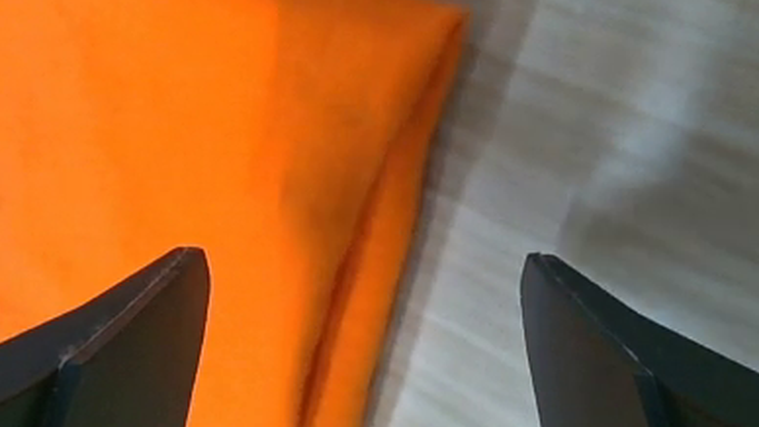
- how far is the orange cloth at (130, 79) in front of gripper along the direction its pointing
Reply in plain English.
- Around 5.1 centimetres forward.
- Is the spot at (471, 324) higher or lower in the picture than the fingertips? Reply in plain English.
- The spot at (471, 324) is lower in the picture.
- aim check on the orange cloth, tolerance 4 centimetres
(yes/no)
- no
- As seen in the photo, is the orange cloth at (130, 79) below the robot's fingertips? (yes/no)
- No.
